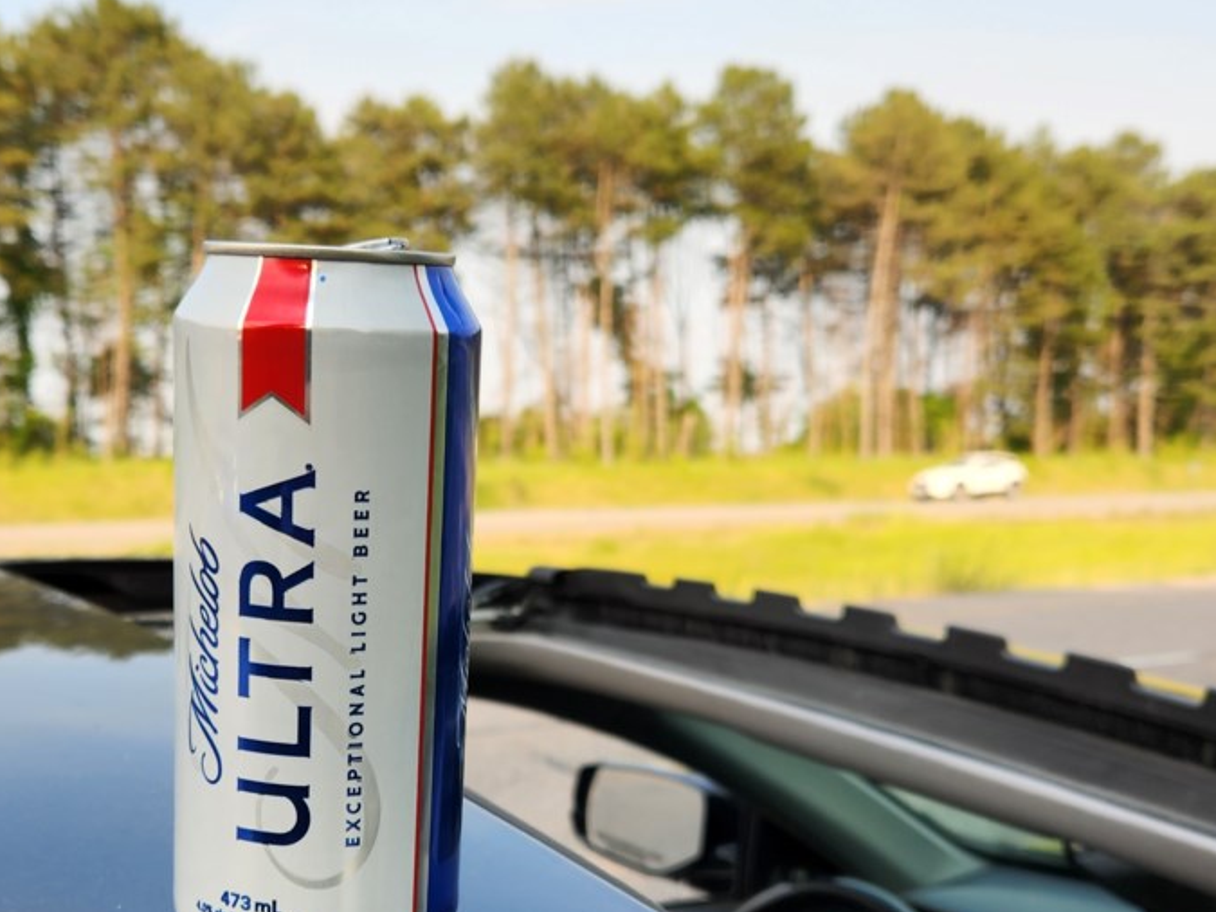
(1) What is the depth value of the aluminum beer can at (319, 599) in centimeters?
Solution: It's roughly 52.4cm from the lens.
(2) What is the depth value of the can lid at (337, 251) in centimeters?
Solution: It's roughly 52.3cm from the lens.
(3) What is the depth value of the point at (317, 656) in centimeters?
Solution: It's roughly 52.7cm from the lens.
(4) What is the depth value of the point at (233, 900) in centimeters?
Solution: It's roughly 53.7cm from the lens.
